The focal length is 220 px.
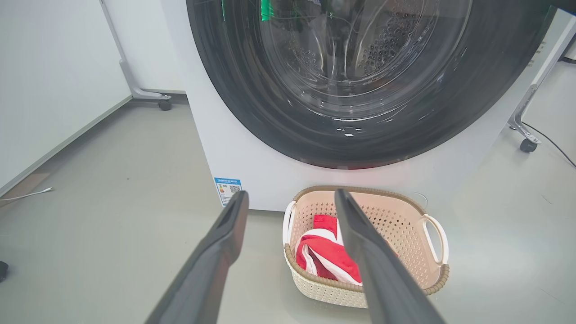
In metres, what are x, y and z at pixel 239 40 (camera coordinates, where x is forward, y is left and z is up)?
(0.323, 0.073, 0.197)

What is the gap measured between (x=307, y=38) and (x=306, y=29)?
0.042ft

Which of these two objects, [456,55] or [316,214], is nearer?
[456,55]

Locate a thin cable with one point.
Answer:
(27, 194)

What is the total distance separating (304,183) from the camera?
0.507 m

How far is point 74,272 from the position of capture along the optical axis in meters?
0.378

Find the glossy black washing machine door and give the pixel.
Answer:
(252, 113)

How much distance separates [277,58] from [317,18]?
8.5cm

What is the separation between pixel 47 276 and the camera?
361mm

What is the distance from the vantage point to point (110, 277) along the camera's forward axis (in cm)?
38.5

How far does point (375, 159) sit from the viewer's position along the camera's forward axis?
39.2cm

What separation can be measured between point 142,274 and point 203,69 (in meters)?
0.388

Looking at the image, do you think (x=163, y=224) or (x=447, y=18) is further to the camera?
(x=163, y=224)

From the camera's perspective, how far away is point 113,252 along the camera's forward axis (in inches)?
16.39

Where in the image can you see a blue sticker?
[228,188]

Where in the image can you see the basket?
(434,270)

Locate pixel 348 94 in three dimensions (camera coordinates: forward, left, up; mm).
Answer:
(385, -105, 137)

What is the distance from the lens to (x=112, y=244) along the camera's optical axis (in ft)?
1.397

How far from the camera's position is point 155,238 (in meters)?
0.454

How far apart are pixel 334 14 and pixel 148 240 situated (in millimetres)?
536
